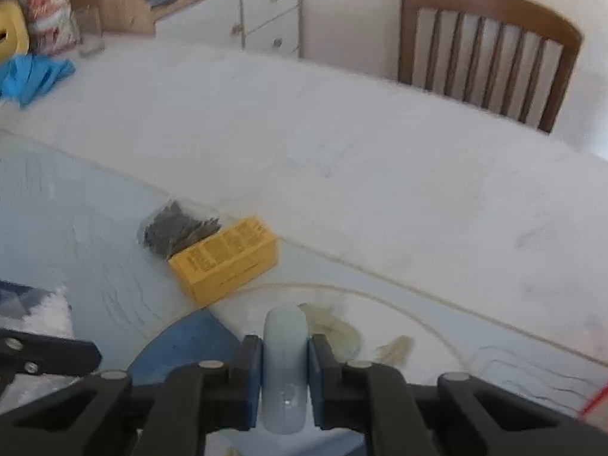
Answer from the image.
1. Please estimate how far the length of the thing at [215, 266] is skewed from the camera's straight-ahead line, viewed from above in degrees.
51
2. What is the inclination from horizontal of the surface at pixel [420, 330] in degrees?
0
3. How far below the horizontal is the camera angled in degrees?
45
